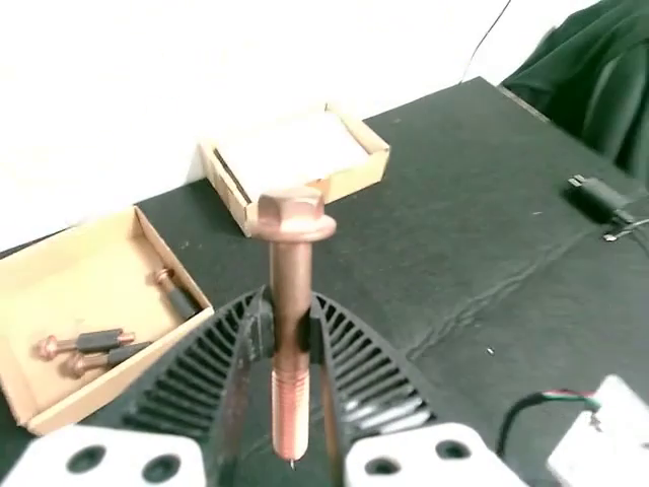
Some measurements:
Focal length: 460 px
Q: What distance separates pixel (204, 440) from the camera in centimeters? Roughly is fine.
A: 8 centimeters.
Q: What distance separates pixel (54, 33) from the camera in centimeters? Roughly is fine.
A: 35 centimeters.
Q: What distance separates pixel (634, 454) from the camera in centimeters? Roughly is fine.
A: 38 centimeters.
Q: What distance separates the copper bolt @ (292, 268) from the camera in centimeters? Roughly is fine.
A: 11 centimeters.
Q: What distance separates pixel (531, 204) from the camera in centimeters? Roughly is fine.
A: 56 centimeters.
Q: What distance separates pixel (499, 350) from the camera in centimeters? Roughly is fine.
A: 44 centimeters.
Q: How long would a straight line from the copper bolt @ (292, 268) to pixel (634, 454) be in centimeters? Roughly is fine.
A: 42 centimeters.
